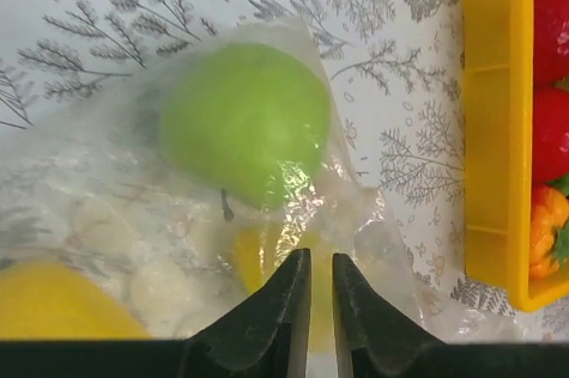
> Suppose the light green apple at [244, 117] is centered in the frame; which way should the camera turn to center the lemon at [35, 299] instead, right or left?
left
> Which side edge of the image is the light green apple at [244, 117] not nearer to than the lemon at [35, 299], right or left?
left
